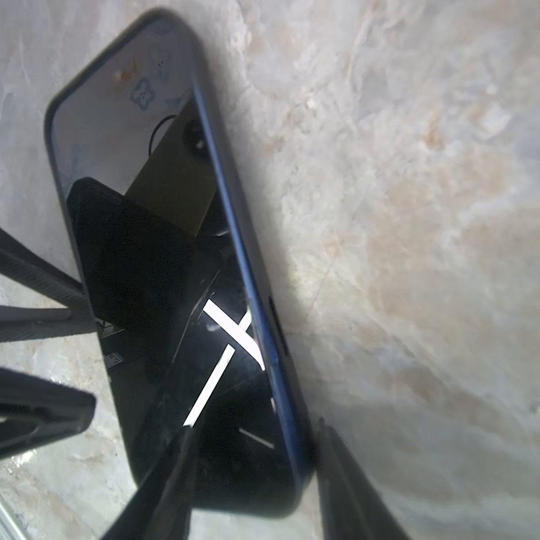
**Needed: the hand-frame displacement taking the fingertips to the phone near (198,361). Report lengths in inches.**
I can touch the phone with my fingertips by moving 0.7 inches left, 0.7 inches up and 0.6 inches forward.

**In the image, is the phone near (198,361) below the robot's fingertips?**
No.

